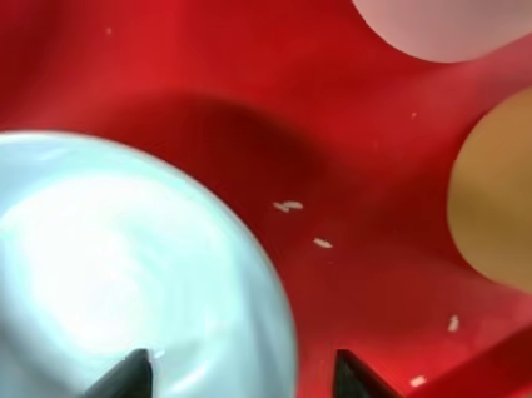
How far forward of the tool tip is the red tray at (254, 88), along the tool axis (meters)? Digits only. 0.066
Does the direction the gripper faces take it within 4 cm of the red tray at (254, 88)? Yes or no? no
